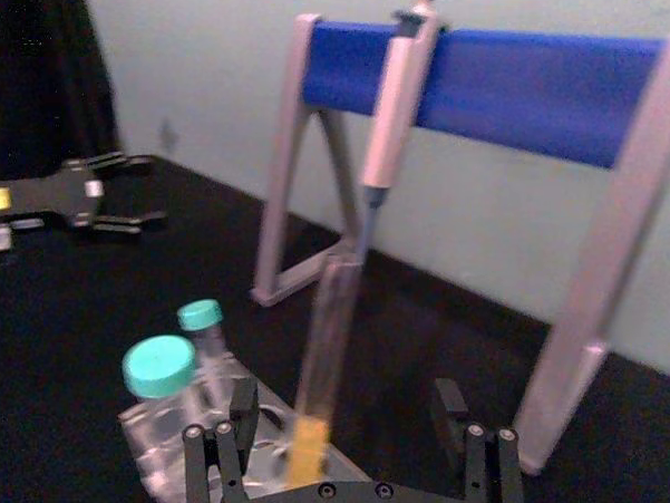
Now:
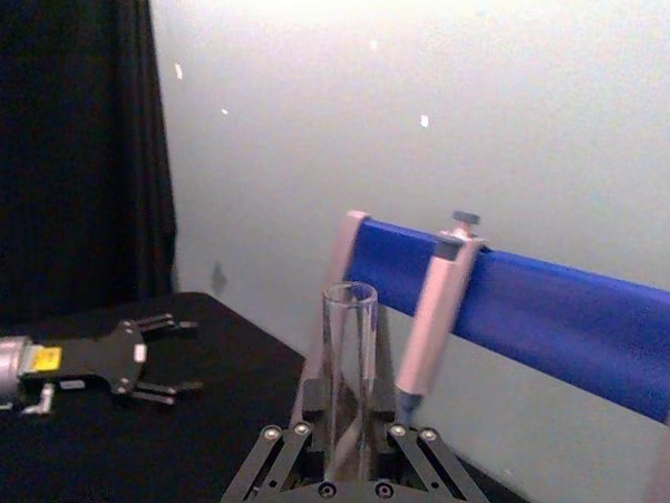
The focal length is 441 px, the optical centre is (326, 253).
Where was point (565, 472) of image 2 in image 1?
[518, 266]
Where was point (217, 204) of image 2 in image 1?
[152, 50]
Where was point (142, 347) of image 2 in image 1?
[95, 183]
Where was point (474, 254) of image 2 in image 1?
[436, 32]
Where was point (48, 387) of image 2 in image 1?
[1, 227]
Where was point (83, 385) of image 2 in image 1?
[39, 223]
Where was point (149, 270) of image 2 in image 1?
[90, 137]
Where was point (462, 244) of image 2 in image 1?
[423, 19]
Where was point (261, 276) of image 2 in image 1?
[212, 125]
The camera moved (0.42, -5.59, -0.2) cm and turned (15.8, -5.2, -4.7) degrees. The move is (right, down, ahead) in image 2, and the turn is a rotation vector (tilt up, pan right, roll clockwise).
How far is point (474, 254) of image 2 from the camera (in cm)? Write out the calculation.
In image 1: (436, 32)
Lens distortion: small
With the camera's turn undone = (436, 32) rotated by (-15.8, 5.2, 4.7) degrees = (480, 175)
Disparity in y = 175 - 254 = -79 px
Pixels from centre = 175 - 253 = -78 px
Depth = (focal length * move down - pixels from centre * move ahead) / disparity = (441 * (-5.59) - (-78) * (-0.2)) / (-79) = (-2465.19 - 15.6) / (-79) = -2480.79 / (-79) = 31.4 cm
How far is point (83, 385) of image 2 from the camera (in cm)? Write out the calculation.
In image 1: (39, 223)
Lens distortion: small
With the camera's turn undone = (39, 223) rotated by (-15.8, 5.2, 4.7) degrees = (88, 323)
Disparity in y = 323 - 385 = -62 px
Pixels from centre = 323 - 253 = 70 px
Depth = (focal length * move down - pixels from centre * move ahead) / disparity = (441 * (-5.59) - 70 * (-0.2)) / (-62) = (-2465.19 - (-14)) / (-62) = -2451.19 / (-62) = 39.5 cm
